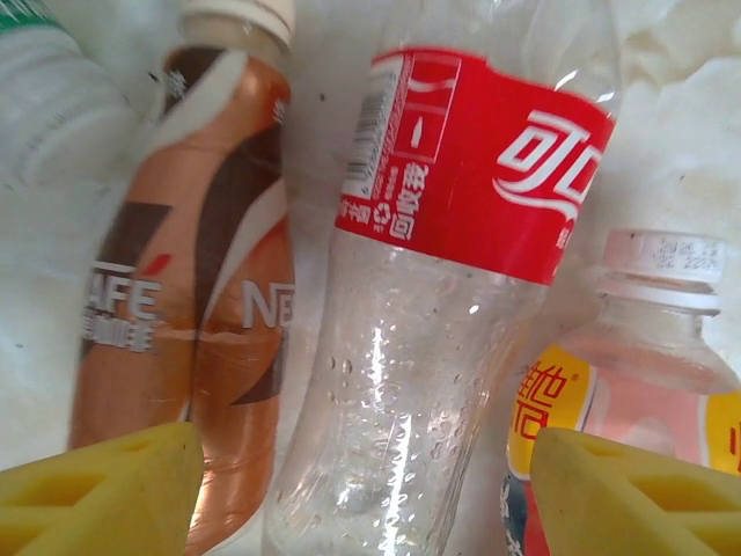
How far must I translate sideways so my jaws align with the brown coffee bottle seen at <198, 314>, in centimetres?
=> From here, 4.2 centimetres to the left.
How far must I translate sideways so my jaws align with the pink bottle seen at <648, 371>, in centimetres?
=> From here, 7.2 centimetres to the right.
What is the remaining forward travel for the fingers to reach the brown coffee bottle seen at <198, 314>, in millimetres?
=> Something like 29 millimetres.
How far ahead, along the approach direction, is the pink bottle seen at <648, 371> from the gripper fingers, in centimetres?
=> Close to 2.4 centimetres.
